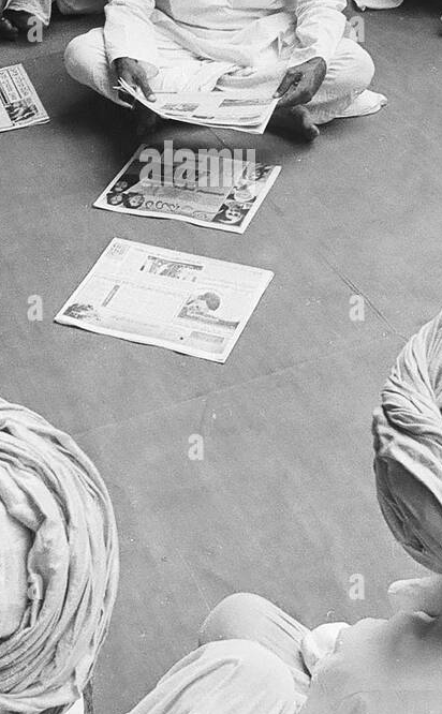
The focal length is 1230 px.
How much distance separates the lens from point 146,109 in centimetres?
386

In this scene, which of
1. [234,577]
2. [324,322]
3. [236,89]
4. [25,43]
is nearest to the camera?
[234,577]

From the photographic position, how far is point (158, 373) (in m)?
3.06

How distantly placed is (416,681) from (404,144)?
275 cm

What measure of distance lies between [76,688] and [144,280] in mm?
2127

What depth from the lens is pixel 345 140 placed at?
13.1 ft

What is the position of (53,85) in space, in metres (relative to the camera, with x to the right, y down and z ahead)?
(-0.61, -0.98, 4.36)

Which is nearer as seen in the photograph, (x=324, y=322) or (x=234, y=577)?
(x=234, y=577)

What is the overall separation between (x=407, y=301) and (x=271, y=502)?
814 mm

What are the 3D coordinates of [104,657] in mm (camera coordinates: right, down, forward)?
(-222, 568, 2414)

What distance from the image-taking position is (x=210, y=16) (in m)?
4.16

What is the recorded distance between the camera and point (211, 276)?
11.1 ft

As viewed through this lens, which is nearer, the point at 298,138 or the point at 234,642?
the point at 234,642

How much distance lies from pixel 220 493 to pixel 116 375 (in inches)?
19.2

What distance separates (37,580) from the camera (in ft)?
4.04

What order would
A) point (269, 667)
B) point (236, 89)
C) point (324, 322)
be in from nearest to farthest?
point (269, 667)
point (324, 322)
point (236, 89)

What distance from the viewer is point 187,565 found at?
2584mm

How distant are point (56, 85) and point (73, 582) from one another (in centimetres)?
335

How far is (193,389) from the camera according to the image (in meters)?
3.01

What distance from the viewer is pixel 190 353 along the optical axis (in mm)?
3111

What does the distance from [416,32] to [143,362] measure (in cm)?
221

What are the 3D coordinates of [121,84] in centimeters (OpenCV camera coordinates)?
(-32, -87, 386)

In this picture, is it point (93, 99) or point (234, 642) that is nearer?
point (234, 642)
